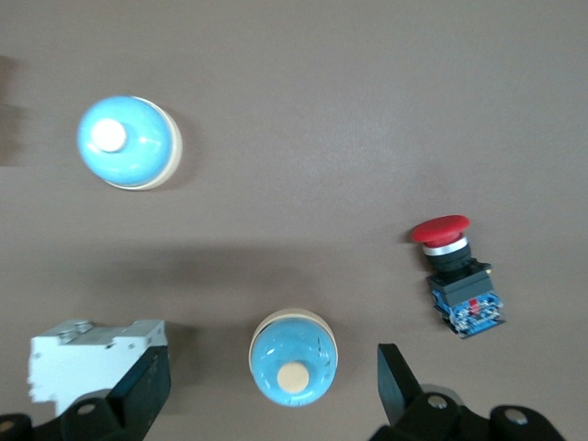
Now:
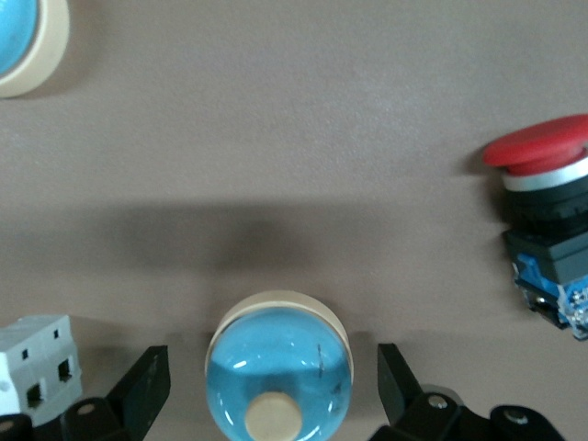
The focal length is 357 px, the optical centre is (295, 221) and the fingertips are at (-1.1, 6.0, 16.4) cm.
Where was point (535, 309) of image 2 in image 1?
[444, 322]
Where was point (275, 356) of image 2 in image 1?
[294, 343]
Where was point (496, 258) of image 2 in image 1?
[423, 292]
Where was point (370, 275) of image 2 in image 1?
[349, 300]
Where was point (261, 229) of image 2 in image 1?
[286, 271]
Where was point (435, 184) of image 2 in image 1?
[387, 247]
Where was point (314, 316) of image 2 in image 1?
[316, 323]
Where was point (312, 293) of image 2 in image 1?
[314, 310]
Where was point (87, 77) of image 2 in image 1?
[189, 181]
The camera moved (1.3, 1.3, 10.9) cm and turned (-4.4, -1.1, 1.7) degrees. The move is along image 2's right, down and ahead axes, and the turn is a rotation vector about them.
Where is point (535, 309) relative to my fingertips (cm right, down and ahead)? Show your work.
Match in image 1: (444, 322)
Lens distortion: small
Corrected for the turn = (444, 322) rotated by (4.4, 1.1, -1.7) degrees = (452, 289)
Disparity in x = 452 − 535 = -83 px
Pixels from centre = 452 − 295 = 157 px
Depth = (focal length × move right − pixels from centre × move ahead) ÷ disparity = (357 × 1.3 − 157 × 10.9) ÷ (-83) = (464.1 − 1711.3) ÷ (-83) = -1247.2 ÷ (-83) = 15.0 cm
Right of the camera = (x − centre x) × depth ÷ focal length = (535 − 295) × 15.0 ÷ 357 = 10.1 cm
Down from the camera = (y − centre y) × depth ÷ focal length = (309 − 221) × 15.0 ÷ 357 = 3.7 cm
From the fingertips = (right, down, depth) − fingertips = (10.1, 3.7, 15.0) − (-1.1, 6.0, 16.4) = (11.2, -2.3, -1.4) cm
Between the fingers? no
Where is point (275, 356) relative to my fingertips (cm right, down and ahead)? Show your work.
Match in image 1: (294, 343)
Lens distortion: small
Corrected for the turn = (294, 343) rotated by (4.4, 1.1, -1.7) degrees = (304, 313)
Disparity in y = 313 − 356 = -43 px
Pixels from centre = 313 − 221 = 92 px
Depth = (focal length × move down − pixels from centre × move ahead) ÷ disparity = (357 × 1.3 − 92 × 10.9) ÷ (-43) = (464.1 − 1002.8) ÷ (-43) = -538.7 ÷ (-43) = 12.5 cm
Right of the camera = (x − centre x) × depth ÷ focal length = (275 − 295) × 12.5 ÷ 357 = -0.7 cm
Down from the camera = (y − centre y) × depth ÷ focal length = (356 − 221) × 12.5 ÷ 357 = 4.7 cm
From the fingertips = (right, down, depth) − fingertips = (-0.7, 4.7, 12.5) − (-1.1, 6.0, 16.4) = (0.4, -1.3, -3.9) cm
Between the fingers? maybe
